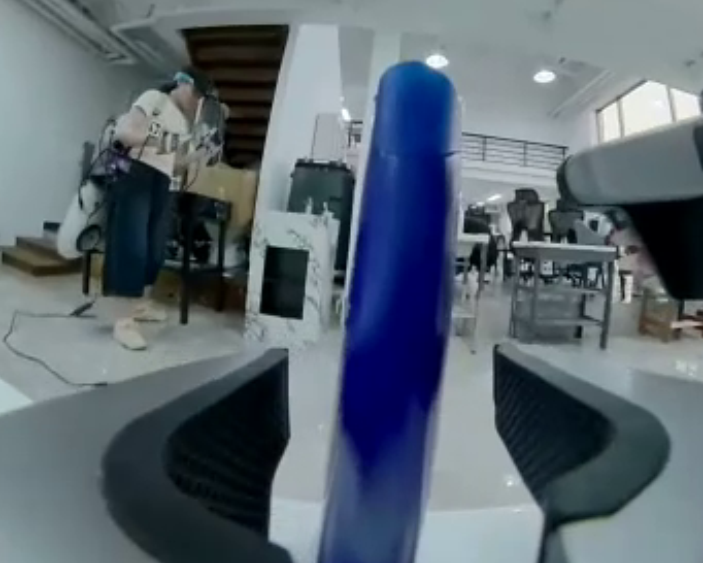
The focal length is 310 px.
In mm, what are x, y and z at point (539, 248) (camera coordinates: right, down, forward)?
(1295, -181, 1921)

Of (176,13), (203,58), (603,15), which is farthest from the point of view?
(203,58)

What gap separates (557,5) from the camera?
1.57 metres

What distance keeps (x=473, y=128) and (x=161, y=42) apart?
536.5cm

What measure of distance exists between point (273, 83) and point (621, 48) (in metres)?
3.87

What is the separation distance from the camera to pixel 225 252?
2608 mm

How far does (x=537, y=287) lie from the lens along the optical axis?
1.99 metres

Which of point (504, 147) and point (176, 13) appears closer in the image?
point (176, 13)

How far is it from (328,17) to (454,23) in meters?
1.13

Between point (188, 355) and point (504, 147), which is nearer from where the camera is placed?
point (188, 355)

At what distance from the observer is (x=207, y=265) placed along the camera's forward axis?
2235 mm

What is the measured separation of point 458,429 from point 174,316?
188.7 cm

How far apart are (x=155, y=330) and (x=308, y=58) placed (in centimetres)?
273.4

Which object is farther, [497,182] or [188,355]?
[497,182]

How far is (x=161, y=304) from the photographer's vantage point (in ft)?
7.56

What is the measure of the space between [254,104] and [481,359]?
3.68 meters

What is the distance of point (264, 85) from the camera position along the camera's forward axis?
3.15m

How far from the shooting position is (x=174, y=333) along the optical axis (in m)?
1.83

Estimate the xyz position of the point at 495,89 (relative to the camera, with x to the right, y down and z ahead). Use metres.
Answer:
(2.855, -3.739, 4.929)

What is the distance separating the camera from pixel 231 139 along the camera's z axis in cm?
388.8

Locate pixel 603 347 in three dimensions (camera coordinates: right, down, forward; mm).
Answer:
(1884, 615, 1988)

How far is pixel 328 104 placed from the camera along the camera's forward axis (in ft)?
12.31

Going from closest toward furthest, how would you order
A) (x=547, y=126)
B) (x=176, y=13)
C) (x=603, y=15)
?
1. (x=603, y=15)
2. (x=176, y=13)
3. (x=547, y=126)
